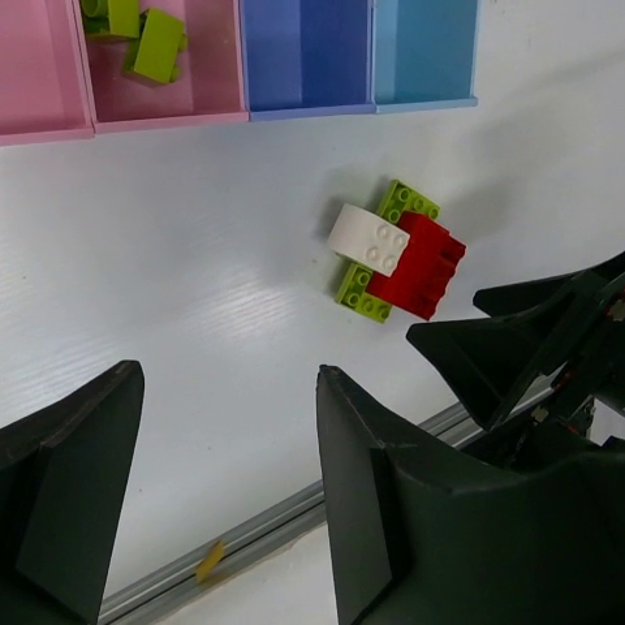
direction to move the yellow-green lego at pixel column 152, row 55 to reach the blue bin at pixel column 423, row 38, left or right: right
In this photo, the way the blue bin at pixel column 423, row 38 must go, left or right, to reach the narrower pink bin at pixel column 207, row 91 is left.
